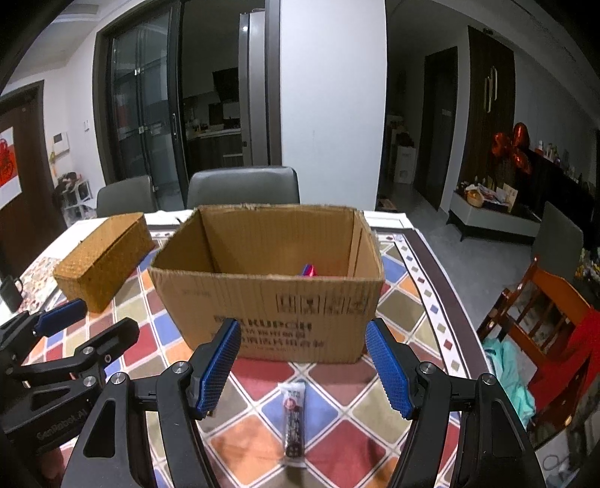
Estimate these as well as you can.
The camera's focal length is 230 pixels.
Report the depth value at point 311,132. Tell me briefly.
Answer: Roughly 1.174 metres from the viewpoint.
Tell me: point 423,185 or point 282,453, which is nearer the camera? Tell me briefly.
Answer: The closer one is point 282,453.
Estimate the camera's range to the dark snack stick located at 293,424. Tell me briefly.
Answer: Maybe 0.199 metres.
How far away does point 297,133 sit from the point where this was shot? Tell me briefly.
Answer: Maybe 1.183 metres.
